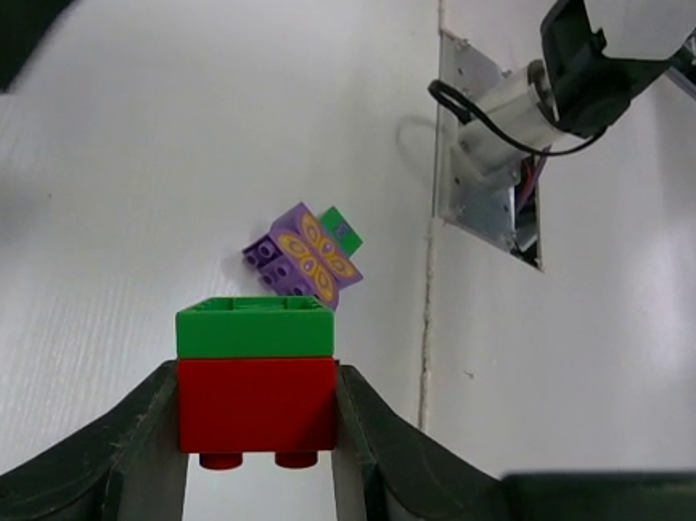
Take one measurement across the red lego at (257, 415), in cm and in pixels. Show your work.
Actual size ≈ 1.9 cm
Edges: (256, 359), (258, 451)
Size in the image = √((258 − 256)² + (451 − 359)²) = 92 px
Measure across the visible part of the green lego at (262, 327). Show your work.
Actual size ≈ 3.1 cm
Edges: (176, 327), (333, 327)
Size in the image = 333 − 176 = 157 px
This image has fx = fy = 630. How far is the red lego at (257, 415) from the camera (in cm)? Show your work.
Distance = focal length × actual size ÷ size in the image = 630 × 1.9 ÷ 92 = 13.0 cm
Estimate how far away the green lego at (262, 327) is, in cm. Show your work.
Distance = focal length × actual size ÷ size in the image = 630 × 3.1 ÷ 157 = 12.4 cm
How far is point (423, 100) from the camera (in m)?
0.542
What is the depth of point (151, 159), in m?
0.379
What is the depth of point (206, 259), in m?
0.380
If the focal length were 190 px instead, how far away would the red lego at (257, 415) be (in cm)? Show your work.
Distance = focal length × actual size ÷ size in the image = 190 × 1.9 ÷ 92 = 3.9 cm
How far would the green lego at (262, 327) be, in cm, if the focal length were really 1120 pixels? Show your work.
Distance = focal length × actual size ÷ size in the image = 1120 × 3.1 ÷ 157 = 22.1 cm
